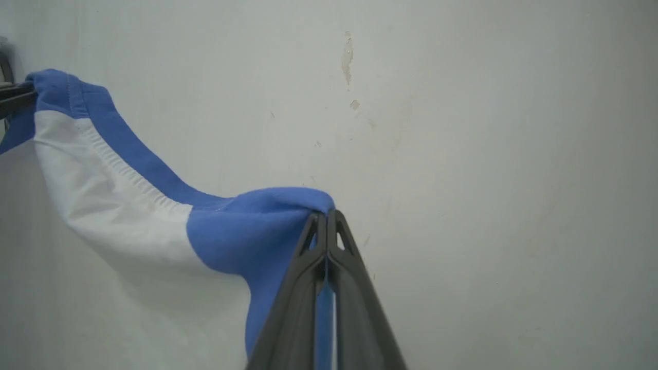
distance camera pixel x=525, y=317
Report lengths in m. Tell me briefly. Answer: Pixel x=525, y=317 appears at a camera distance of 0.370m.
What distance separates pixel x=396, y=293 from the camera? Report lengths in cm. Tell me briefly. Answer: Relative to the camera, pixel x=396, y=293 sits at a depth of 44.6cm.
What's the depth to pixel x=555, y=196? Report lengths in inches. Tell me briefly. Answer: In camera coordinates, pixel x=555, y=196 has a depth of 13.1in.
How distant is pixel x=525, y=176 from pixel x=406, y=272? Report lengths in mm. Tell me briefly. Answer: The actual distance between pixel x=406, y=272 and pixel x=525, y=176 is close to 232mm.
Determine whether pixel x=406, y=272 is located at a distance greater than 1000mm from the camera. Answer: no
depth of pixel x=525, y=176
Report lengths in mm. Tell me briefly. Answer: Relative to the camera, pixel x=525, y=176 sits at a depth of 342mm.
